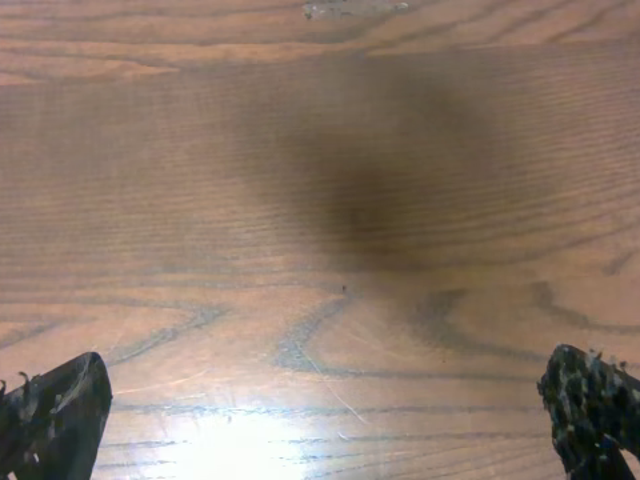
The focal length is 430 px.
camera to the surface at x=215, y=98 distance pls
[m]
Maybe 0.319 m.
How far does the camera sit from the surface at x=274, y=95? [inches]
12.6 in or so.
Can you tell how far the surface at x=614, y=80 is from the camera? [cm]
Its depth is about 32.4 cm.
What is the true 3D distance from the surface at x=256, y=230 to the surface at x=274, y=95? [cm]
The distance is about 10.3 cm.
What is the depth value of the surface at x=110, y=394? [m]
Close to 0.087 m.
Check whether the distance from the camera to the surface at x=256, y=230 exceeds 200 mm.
Yep
